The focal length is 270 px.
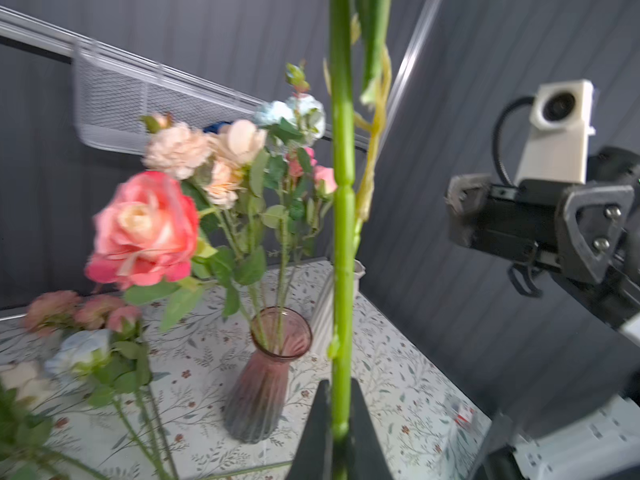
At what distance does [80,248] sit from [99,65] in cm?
34.0

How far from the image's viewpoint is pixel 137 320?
54.2 centimetres

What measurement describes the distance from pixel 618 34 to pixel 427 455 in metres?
0.908

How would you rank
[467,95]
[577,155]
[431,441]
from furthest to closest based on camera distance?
[467,95] > [431,441] > [577,155]

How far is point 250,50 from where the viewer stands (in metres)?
0.574

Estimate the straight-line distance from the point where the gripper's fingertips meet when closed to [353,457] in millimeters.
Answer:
33

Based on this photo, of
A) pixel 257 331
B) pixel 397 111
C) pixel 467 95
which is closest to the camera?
pixel 257 331

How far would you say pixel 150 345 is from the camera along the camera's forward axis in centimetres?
56.8

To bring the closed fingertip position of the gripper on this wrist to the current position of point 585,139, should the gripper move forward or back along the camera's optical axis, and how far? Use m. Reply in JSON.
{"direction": "forward", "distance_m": 0.106}

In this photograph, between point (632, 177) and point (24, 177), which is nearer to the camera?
point (632, 177)

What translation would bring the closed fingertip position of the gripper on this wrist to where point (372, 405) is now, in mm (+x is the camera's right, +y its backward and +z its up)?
(118, -520, -306)

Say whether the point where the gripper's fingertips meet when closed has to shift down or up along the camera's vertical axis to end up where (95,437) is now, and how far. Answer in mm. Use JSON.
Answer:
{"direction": "down", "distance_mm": 225}

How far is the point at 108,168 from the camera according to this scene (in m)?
0.540

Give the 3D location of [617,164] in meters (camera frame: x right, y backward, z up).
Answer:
(0.279, -0.234, 0.066)

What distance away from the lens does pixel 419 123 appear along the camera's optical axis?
839 mm

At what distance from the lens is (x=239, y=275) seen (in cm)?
32.8

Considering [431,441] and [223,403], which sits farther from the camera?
[431,441]

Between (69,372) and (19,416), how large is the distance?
0.240 ft

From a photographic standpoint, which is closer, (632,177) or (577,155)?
(577,155)

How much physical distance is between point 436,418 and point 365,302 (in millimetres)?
381

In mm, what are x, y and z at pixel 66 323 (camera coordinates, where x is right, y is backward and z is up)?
(-463, -525, -143)

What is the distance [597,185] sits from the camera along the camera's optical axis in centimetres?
16.7

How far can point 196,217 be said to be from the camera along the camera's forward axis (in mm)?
206

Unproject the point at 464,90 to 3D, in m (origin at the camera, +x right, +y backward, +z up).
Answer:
(0.409, -0.734, 0.394)

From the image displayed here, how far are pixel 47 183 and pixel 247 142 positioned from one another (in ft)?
1.344

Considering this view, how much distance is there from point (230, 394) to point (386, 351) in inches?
17.90

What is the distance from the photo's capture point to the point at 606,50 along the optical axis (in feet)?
1.728
